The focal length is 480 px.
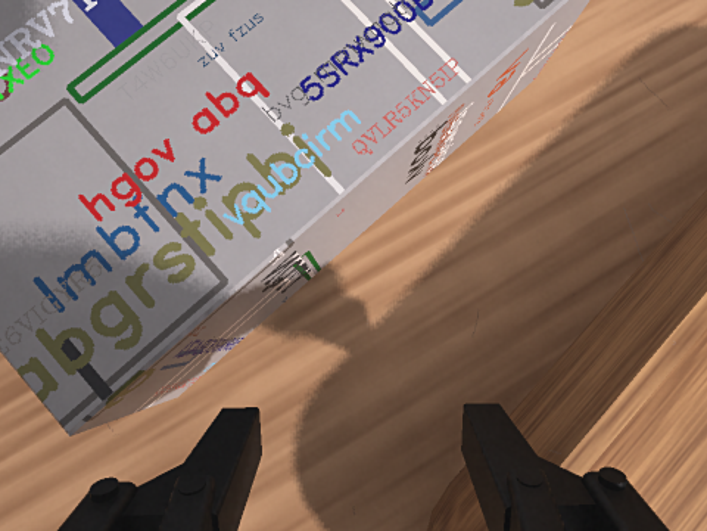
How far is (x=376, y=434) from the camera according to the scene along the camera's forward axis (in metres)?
0.151

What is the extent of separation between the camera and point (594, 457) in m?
0.105

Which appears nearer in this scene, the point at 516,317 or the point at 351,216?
the point at 351,216

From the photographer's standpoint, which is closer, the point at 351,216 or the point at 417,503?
the point at 351,216

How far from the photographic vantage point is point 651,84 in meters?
0.165

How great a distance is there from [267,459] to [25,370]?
76 mm

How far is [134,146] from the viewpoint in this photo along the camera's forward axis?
0.341 feet

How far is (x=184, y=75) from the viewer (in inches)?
4.17

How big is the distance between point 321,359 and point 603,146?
0.121 m

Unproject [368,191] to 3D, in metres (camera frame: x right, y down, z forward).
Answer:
(0.004, -0.018, 0.116)

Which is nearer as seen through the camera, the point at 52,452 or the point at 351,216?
the point at 351,216

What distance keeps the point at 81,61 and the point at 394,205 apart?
3.69 inches

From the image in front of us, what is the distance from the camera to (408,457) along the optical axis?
0.150 meters

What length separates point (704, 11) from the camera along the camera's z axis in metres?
0.169

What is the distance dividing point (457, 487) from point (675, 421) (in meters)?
0.073

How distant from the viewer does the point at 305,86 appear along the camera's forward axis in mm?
105

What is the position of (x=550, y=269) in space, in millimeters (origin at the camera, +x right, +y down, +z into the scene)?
(66, 1, 157)
